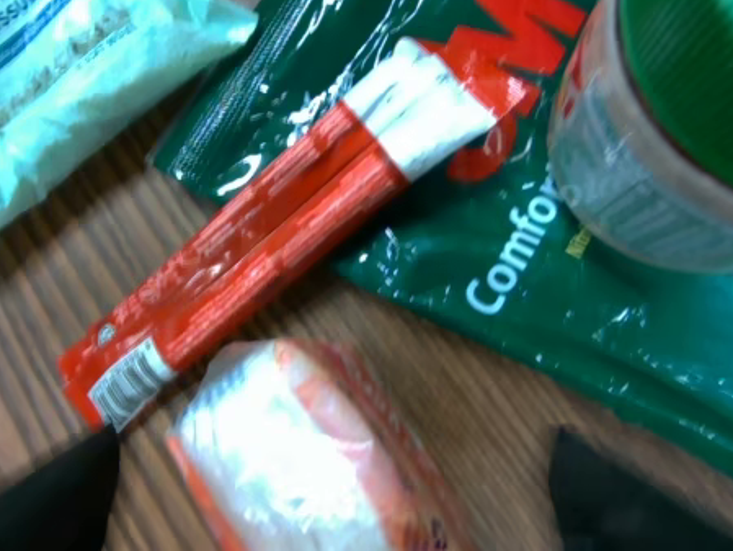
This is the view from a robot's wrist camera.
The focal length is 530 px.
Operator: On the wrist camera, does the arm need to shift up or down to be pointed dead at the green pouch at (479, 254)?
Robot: up
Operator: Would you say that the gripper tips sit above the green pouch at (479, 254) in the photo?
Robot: no
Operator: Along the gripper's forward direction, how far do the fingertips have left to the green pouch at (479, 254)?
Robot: approximately 0.052 m
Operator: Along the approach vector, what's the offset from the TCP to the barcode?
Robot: approximately 0.048 m
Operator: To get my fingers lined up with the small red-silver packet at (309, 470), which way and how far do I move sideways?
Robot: 0.003 m to the left
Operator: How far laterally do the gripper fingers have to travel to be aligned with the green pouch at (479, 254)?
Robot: 0.037 m to the right
